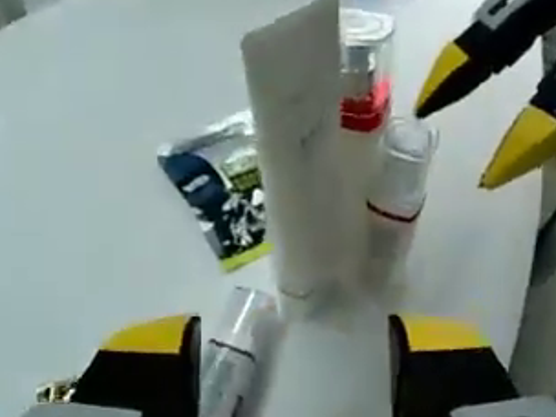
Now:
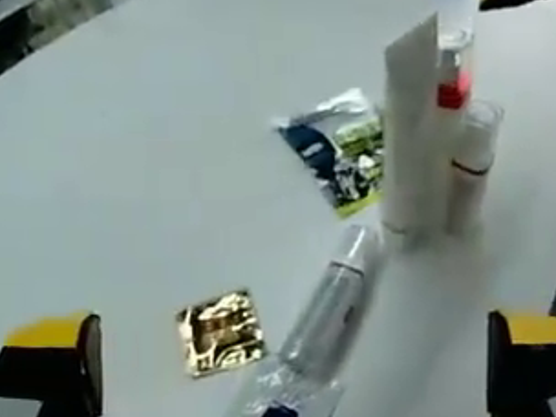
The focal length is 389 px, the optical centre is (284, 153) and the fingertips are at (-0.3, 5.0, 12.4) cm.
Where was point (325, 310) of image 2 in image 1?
[207, 401]
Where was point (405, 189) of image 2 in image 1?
[301, 234]
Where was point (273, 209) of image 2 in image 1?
[146, 260]
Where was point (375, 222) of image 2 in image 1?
[270, 283]
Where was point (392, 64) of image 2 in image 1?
[261, 58]
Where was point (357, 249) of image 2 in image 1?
[243, 322]
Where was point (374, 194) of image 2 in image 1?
[267, 241]
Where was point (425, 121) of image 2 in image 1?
[326, 146]
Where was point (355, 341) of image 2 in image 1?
out of view
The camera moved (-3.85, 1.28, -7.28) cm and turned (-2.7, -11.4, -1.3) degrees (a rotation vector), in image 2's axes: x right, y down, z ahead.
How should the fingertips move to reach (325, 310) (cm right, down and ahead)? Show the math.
Same point in image 1: (207, 401)
Lens distortion: too large to triangulate
Depth: about 24.9 cm
Right of the camera: about 2.8 cm
Down from the camera: about 10.7 cm
Offset = (right, down, depth) - fingertips = (2.8, 10.7, 24.9) - (-0.3, 5.0, 12.4) = (3.1, 5.7, 12.5) cm
Between the fingers? no
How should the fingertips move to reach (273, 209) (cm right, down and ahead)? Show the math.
Same point in image 1: (146, 260)
Lens distortion: too large to triangulate
Depth: about 36.0 cm
Right of the camera = (x - centre x) * depth / focal length = (273 - 284) * 36.0 / 389 = -1.0 cm
Down from the camera = (y - centre y) * depth / focal length = (209 - 153) * 36.0 / 389 = 5.2 cm
Offset = (right, down, depth) - fingertips = (-1.0, 5.2, 36.0) - (-0.3, 5.0, 12.4) = (-0.7, 0.2, 23.6) cm
Between the fingers? no
